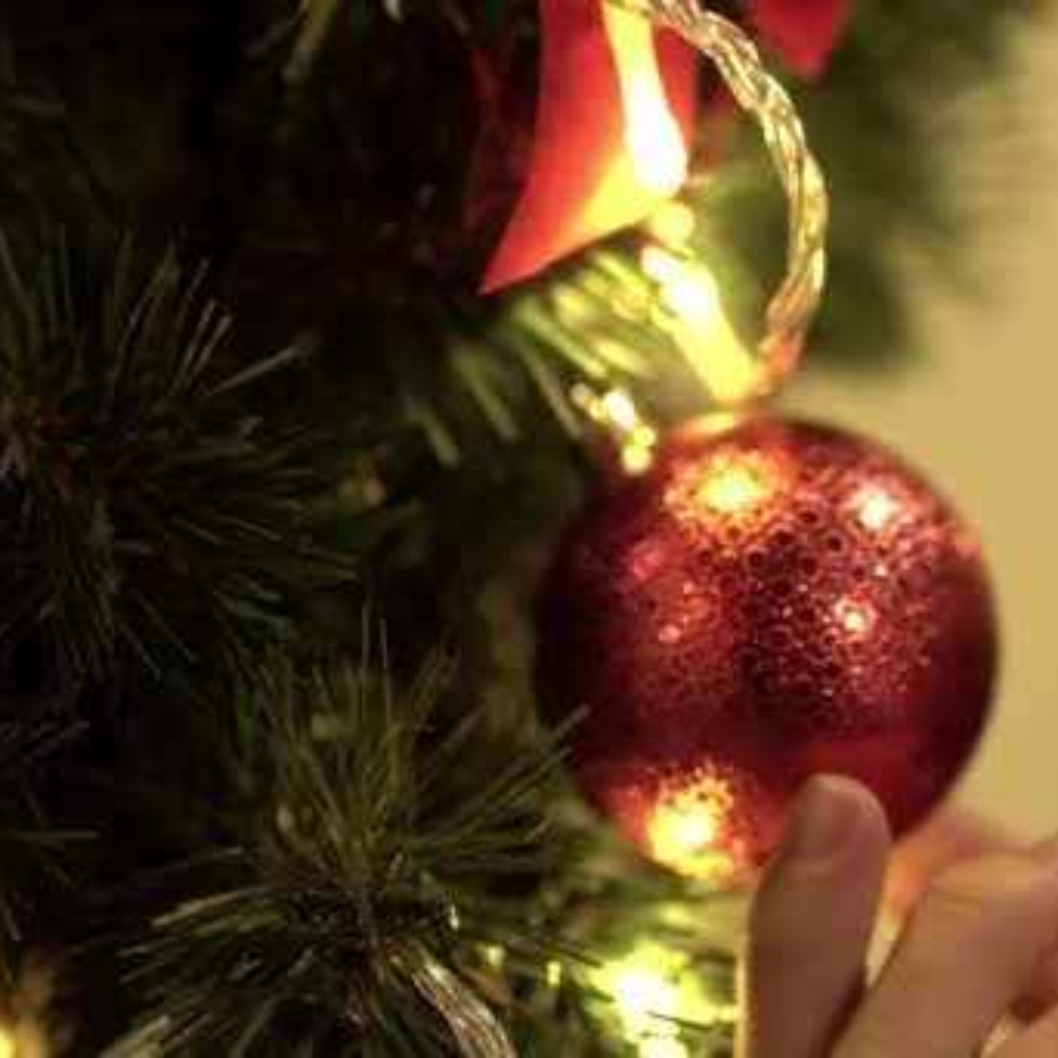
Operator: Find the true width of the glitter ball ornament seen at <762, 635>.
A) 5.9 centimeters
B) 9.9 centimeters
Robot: A
